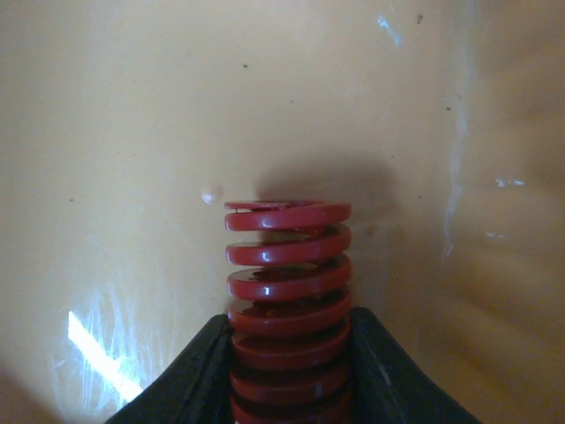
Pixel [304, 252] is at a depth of 0.08 m.
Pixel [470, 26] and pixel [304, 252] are 0.08 m apart.
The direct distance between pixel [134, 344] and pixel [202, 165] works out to 0.05 m.
